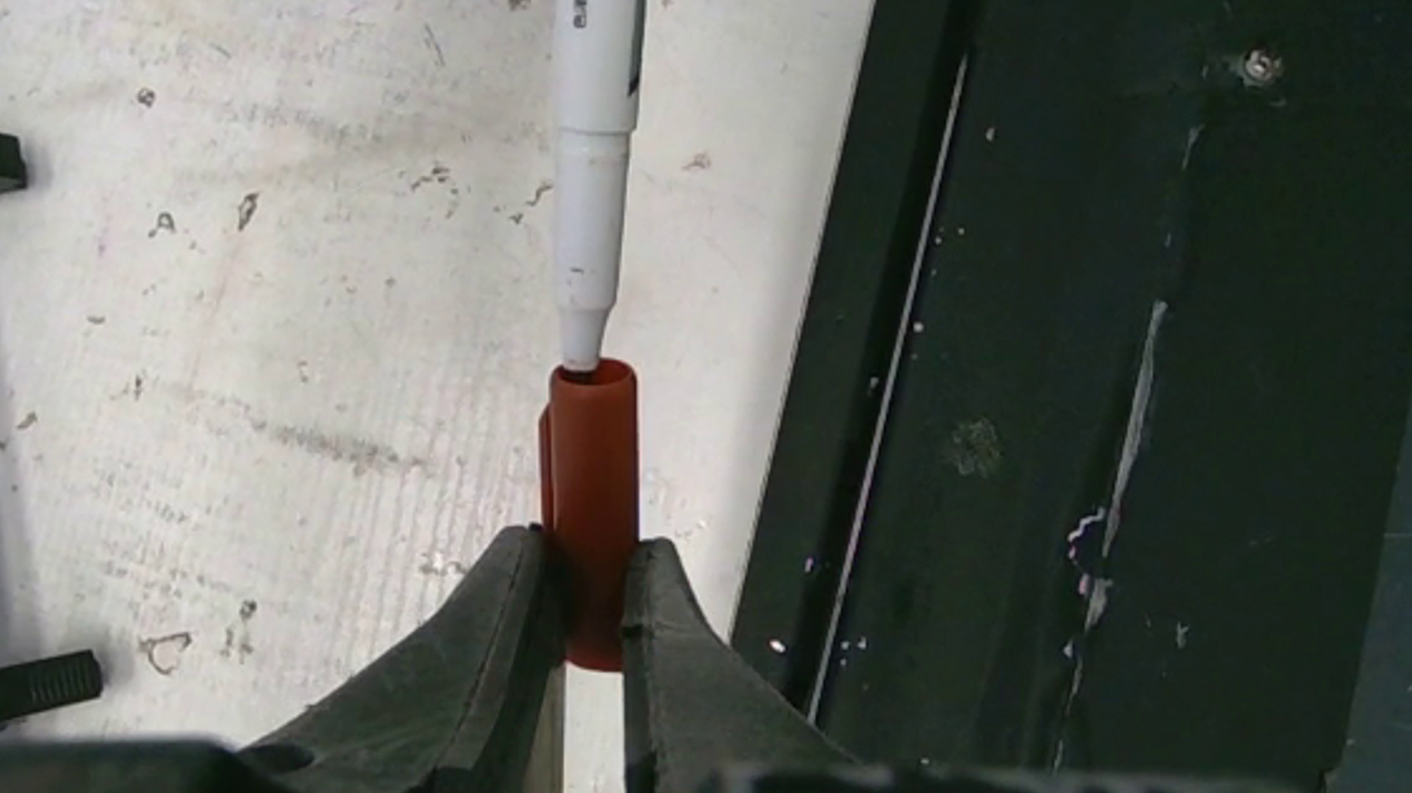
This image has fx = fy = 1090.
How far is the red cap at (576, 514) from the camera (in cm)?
13.6
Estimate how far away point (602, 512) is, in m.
0.139
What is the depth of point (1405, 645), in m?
0.283
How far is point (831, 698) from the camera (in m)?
0.289
